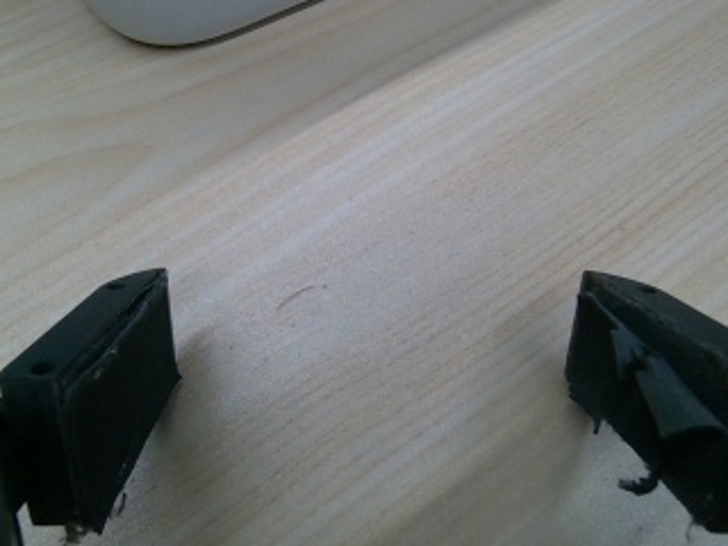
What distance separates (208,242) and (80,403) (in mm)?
59

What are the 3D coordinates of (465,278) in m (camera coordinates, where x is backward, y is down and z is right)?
(-0.114, 0.001, 0.023)

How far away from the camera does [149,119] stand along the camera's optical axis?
0.432 feet

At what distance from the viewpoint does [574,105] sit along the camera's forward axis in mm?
142

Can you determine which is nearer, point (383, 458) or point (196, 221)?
point (383, 458)

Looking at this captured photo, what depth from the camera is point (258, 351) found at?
10.3 cm

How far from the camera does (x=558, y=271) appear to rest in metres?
0.116

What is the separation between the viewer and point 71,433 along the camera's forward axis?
60mm

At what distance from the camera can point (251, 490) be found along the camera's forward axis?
0.090 m

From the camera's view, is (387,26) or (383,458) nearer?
(383,458)

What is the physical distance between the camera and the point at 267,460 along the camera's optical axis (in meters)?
0.093

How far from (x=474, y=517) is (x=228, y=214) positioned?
84 mm

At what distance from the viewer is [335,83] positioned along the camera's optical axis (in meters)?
0.141

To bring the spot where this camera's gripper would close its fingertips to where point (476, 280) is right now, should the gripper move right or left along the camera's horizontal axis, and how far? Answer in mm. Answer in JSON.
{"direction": "right", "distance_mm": 24}

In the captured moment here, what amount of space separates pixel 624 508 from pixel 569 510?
0.033 ft

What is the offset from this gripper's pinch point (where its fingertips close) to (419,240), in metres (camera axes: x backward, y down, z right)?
(-0.004, -0.015, 0.012)

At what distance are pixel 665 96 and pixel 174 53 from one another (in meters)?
0.143

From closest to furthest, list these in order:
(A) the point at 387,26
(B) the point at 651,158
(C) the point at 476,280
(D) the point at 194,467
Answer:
(D) the point at 194,467 → (C) the point at 476,280 → (B) the point at 651,158 → (A) the point at 387,26

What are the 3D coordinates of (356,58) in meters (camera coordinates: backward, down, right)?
(-0.147, -0.064, -0.003)

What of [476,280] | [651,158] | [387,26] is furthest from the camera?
[387,26]

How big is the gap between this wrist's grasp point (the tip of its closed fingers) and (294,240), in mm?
24

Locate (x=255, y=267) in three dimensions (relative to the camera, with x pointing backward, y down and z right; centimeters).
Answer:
(-11.2, -0.1, -2.5)

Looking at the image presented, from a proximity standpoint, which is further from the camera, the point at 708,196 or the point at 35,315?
the point at 708,196

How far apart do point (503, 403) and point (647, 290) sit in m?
0.035

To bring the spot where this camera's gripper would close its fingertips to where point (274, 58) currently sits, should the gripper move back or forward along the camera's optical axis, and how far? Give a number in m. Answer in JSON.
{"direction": "forward", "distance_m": 0.031}

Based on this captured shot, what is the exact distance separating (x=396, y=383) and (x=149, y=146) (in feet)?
0.291

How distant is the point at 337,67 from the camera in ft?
0.474
